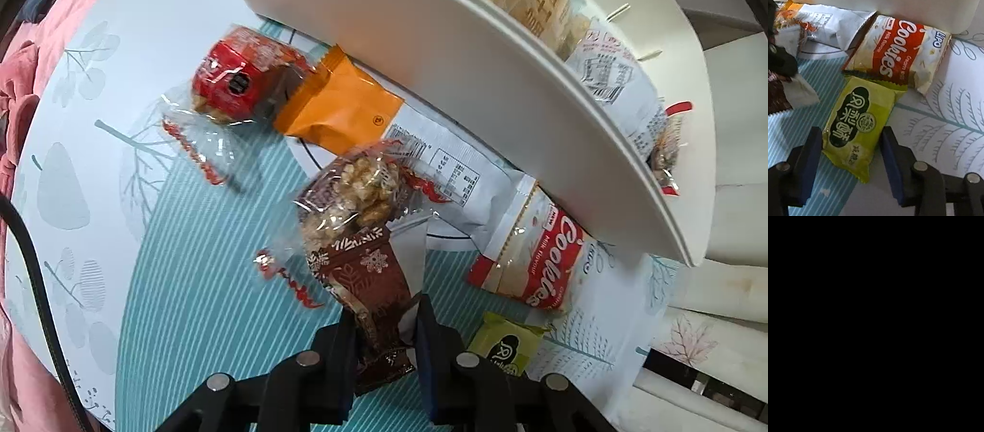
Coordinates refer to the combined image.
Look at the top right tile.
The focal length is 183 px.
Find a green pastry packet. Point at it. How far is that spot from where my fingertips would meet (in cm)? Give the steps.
Where the fingertips would meet: at (852, 133), depth ~ 12.9 cm
Green pastry packet: at (858, 120), depth ~ 12.1 cm
Forward = object depth - fingertip depth = 12.1 - 12.9 = -0.8 cm
Right of the fingertips ~ 0.4 cm
Down from the fingertips ~ -1.2 cm
Straight-line distance = sqrt(forward**2 + right**2 + down**2) = sqrt((-0.8)**2 + 0.4**2 + (-1.2)**2) = 1.5 cm
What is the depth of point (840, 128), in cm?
12.1
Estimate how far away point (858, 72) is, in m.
0.150
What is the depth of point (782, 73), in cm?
12.8
